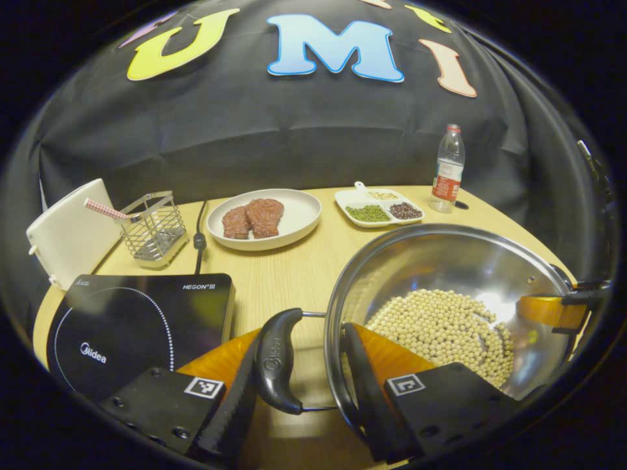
**Question:** please estimate depth for the spot at pixel column 288, row 249
In cm, please.
**Answer:** About 32.2 cm.

**Question:** How far is the spot at pixel column 414, row 156 from me, looking through this camera? In cm, please.
**Answer:** About 52.9 cm.

**Question:** Next, the distance between the spot at pixel column 358, row 374 and the spot at pixel column 174, row 361. In cm, please.
**Answer:** About 12.9 cm.

**Question:** Length of the straight line joining the spot at pixel column 462, row 186 and the spot at pixel column 288, row 249? In cm, please.
**Answer:** About 67.4 cm.

**Question:** Which one is deeper in the image, the spot at pixel column 218, row 97 or the spot at pixel column 358, row 374?
**Answer:** The spot at pixel column 218, row 97.

